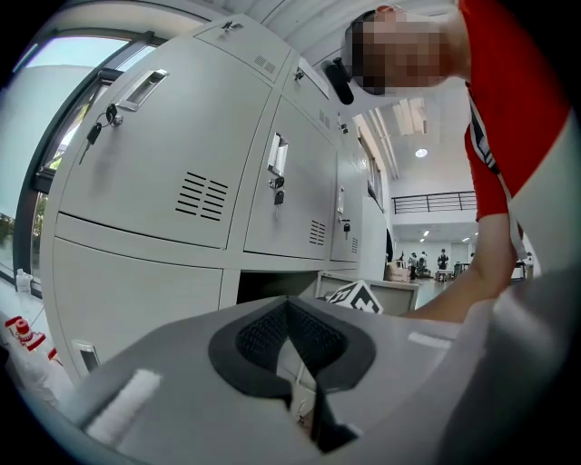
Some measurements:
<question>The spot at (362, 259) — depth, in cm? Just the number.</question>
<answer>62.0</answer>
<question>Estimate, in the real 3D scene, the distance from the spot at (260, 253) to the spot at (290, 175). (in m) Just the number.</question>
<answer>0.187</answer>
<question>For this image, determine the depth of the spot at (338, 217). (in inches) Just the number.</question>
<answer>17.8</answer>
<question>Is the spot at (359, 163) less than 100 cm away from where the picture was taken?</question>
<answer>yes</answer>
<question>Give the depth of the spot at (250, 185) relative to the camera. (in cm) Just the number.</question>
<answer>23.1</answer>
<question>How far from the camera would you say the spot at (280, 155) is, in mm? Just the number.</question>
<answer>279</answer>
